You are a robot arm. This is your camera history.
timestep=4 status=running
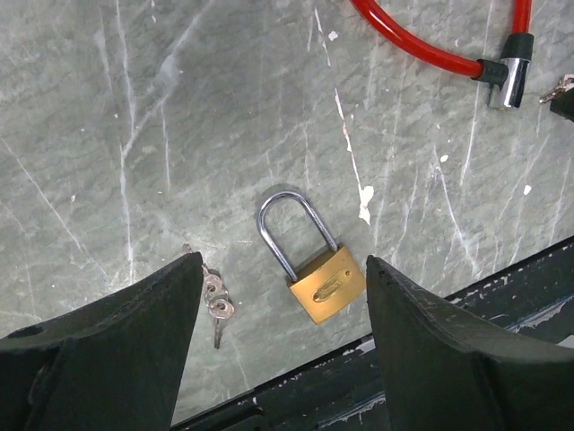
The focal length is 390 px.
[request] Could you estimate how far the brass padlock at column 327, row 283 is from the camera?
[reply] Around 0.314 m.
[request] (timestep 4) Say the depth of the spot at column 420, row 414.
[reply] Somewhere near 0.082 m.
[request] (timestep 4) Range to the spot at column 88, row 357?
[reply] 0.071 m.
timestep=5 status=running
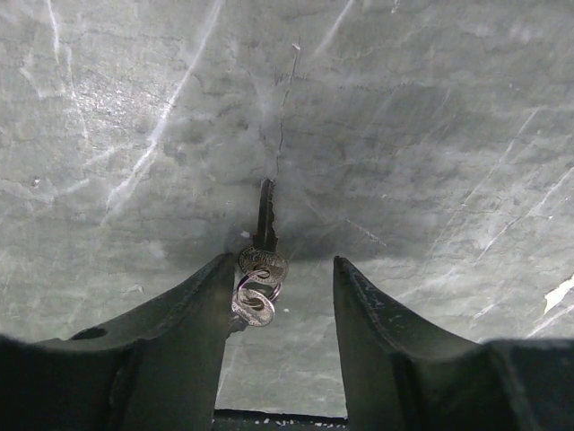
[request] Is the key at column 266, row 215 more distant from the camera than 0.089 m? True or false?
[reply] True.
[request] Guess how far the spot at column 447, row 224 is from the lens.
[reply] I'd estimate 0.149 m.
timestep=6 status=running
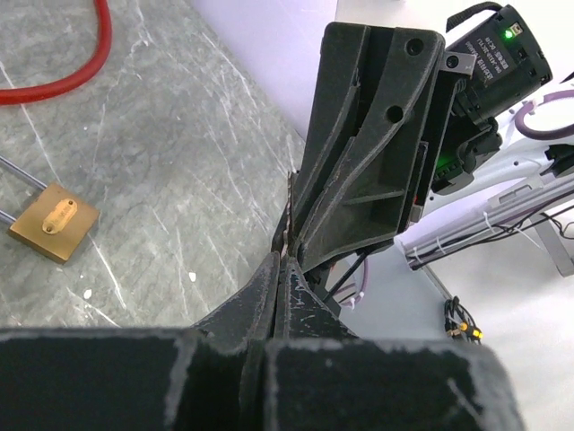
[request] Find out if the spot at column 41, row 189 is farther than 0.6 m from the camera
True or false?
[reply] False.
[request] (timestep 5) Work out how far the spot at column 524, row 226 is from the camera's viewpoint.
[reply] Maybe 0.152 m.
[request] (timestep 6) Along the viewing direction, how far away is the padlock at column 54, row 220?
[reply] Roughly 0.306 m from the viewpoint.
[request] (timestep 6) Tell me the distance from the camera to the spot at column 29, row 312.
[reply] 0.278 m from the camera.
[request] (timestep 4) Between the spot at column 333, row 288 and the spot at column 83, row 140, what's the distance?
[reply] Just about 0.212 m.
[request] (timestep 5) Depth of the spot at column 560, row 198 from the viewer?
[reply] Around 0.145 m.
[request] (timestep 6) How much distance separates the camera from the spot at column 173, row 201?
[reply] I'd say 0.428 m.
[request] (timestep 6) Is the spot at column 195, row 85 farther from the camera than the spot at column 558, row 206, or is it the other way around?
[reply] Probably the spot at column 558, row 206.
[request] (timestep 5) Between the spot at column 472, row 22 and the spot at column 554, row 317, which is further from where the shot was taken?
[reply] The spot at column 554, row 317 is farther.
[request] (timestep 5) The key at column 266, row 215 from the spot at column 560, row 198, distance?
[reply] It comes to 0.113 m.
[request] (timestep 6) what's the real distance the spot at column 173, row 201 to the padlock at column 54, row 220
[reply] About 0.135 m, straight-line.
